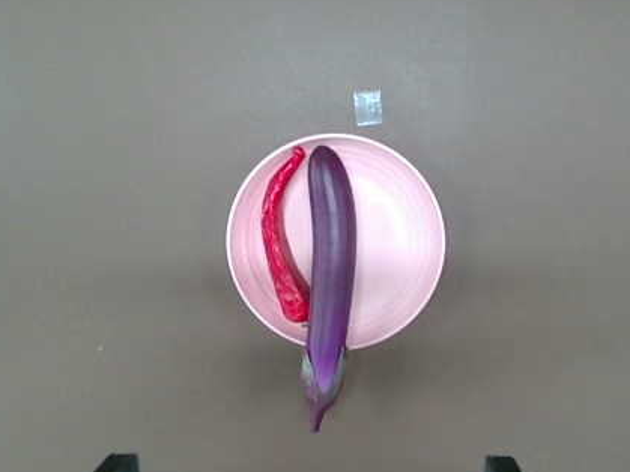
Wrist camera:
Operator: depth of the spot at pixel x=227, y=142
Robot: I'd say 0.55 m.
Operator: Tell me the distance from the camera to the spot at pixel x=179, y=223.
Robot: 0.56 m, roughly.
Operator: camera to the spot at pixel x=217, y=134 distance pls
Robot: That's 0.55 m.
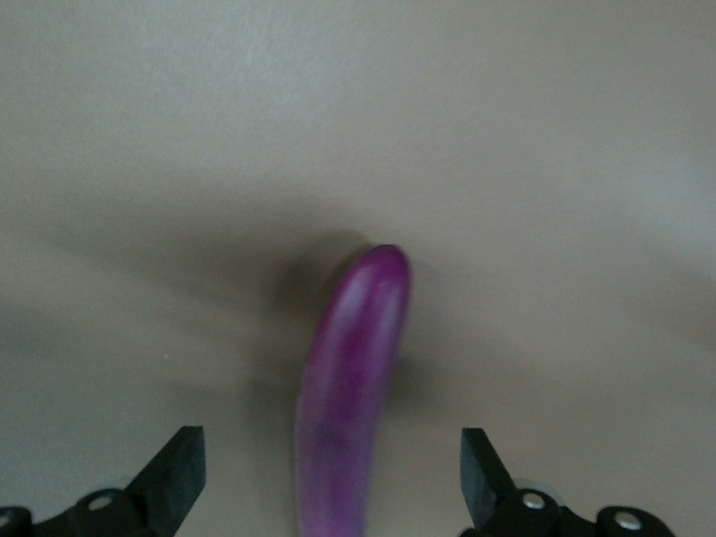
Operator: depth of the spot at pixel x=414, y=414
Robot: I'd say 0.24 m.
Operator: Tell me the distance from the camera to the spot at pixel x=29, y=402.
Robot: 0.19 m, roughly.
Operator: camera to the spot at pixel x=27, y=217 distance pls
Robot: That's 0.17 m.
